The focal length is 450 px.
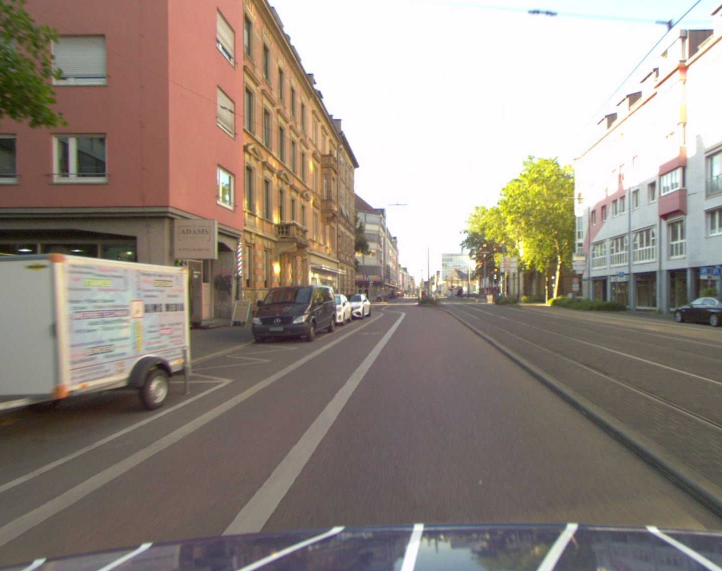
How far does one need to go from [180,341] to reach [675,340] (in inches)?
764

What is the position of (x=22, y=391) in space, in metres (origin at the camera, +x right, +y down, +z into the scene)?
(-3.56, 1.14, 5.34)

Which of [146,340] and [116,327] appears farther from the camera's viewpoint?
[146,340]

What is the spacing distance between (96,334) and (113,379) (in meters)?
0.65

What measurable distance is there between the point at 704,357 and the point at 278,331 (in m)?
12.5

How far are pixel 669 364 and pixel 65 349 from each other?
1240 cm

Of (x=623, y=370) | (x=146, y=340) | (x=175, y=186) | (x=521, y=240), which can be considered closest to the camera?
(x=146, y=340)

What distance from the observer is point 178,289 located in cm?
767

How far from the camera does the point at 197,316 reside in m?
19.1

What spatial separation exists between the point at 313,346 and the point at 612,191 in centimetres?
3469

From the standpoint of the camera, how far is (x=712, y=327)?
64.8ft

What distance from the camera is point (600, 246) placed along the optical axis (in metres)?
40.1

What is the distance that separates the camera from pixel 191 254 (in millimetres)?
15197

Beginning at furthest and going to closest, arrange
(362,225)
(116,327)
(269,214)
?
1. (362,225)
2. (269,214)
3. (116,327)

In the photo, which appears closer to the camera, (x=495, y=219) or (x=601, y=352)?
(x=601, y=352)

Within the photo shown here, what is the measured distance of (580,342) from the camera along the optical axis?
1617cm

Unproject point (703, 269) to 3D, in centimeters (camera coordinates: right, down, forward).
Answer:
(2033, -98, 2452)

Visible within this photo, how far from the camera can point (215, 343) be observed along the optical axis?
50.7ft

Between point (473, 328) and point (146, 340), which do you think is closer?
point (146, 340)

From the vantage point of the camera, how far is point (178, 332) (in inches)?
301

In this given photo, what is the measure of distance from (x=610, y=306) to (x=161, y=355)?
1559 inches

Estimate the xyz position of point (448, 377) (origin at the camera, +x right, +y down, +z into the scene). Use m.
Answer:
(1.98, 2.04, 9.86)

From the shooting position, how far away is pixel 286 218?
91.0ft
